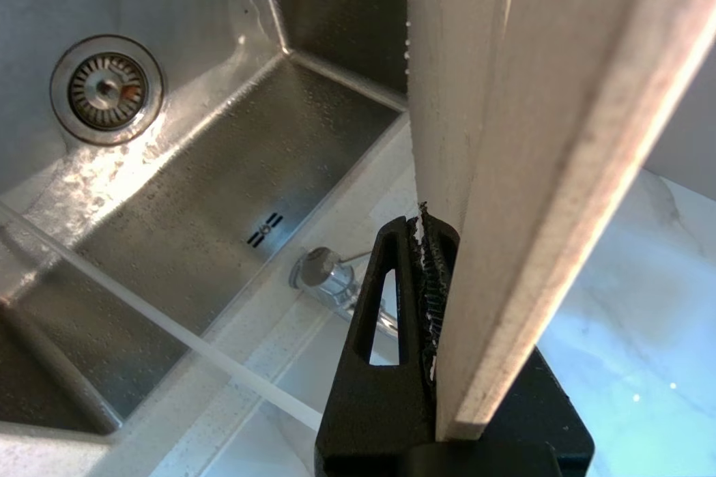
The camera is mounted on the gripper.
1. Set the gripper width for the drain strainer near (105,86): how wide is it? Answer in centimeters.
11.1 cm
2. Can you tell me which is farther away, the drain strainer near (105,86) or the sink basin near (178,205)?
the sink basin
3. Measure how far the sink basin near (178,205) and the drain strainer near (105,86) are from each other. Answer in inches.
5.7 in
